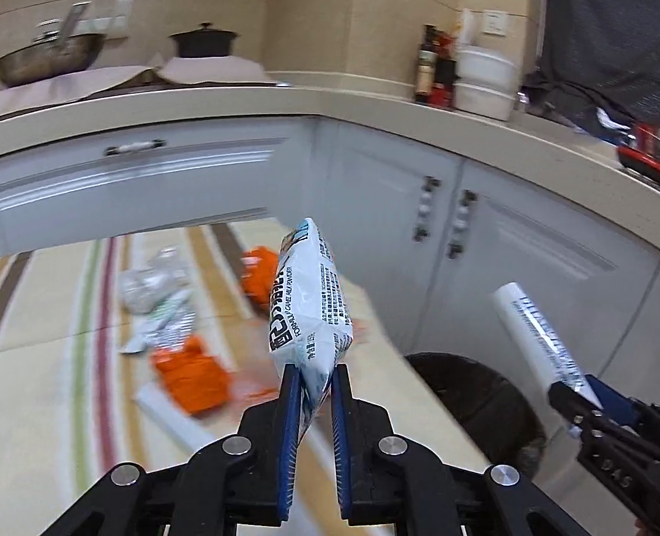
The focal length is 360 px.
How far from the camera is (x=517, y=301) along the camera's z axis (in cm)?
25.2

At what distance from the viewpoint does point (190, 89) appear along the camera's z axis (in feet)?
1.938

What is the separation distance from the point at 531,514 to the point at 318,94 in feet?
2.733

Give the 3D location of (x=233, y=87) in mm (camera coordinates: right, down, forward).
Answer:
(-189, -363, 640)

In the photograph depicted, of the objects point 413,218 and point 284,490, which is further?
point 413,218

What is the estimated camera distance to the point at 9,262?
1.117 feet

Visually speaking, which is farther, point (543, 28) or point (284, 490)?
point (543, 28)

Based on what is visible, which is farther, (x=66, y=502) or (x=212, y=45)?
(x=212, y=45)

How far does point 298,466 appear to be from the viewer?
0.190 m

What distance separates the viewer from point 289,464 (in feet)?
0.248

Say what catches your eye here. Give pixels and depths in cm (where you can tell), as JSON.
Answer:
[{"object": "crumpled clear bag", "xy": [154, 285]}, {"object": "white milk powder packet", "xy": [310, 302], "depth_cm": 13.6}]

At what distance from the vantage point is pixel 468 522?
0.202ft

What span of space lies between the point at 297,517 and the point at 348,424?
119 mm

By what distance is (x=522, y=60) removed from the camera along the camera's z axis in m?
0.851

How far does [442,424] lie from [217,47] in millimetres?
985

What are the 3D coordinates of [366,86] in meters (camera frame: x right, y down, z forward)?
(0.102, -0.497, 0.901)

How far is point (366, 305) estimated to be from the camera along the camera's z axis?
1.172 feet

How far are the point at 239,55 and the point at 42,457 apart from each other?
133.3 centimetres
